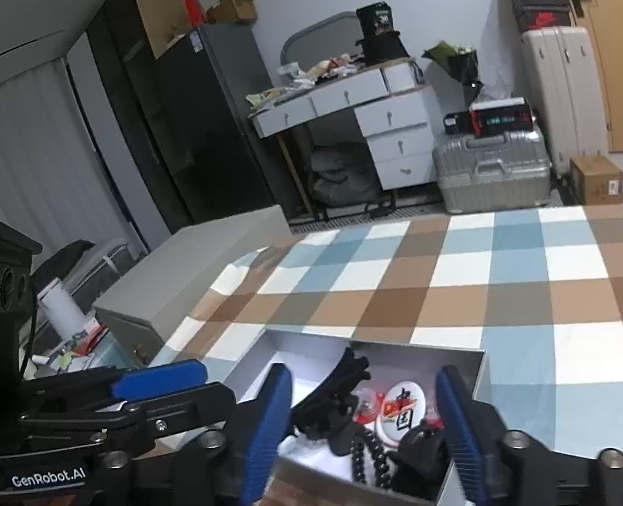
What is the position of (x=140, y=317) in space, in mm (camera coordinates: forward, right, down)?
(492, -276, 94)

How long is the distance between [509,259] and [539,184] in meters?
1.06

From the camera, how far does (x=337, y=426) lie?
0.21m

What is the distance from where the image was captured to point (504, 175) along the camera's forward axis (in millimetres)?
1150

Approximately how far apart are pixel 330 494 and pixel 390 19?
1724 mm

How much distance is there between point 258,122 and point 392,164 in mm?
812

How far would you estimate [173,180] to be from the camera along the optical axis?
2498 mm

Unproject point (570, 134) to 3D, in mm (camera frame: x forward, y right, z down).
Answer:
(1074, 1055, -537)

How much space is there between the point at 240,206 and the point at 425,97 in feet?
4.40

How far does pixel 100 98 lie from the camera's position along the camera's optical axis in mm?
2370

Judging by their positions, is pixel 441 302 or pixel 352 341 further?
pixel 441 302

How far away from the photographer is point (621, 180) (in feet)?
2.82

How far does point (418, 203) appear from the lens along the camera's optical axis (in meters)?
1.67

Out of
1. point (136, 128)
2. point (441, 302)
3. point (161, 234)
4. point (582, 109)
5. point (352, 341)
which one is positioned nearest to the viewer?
point (352, 341)

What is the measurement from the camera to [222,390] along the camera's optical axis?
14.4 centimetres

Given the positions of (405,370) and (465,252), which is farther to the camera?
(465,252)

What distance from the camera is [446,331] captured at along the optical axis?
277mm
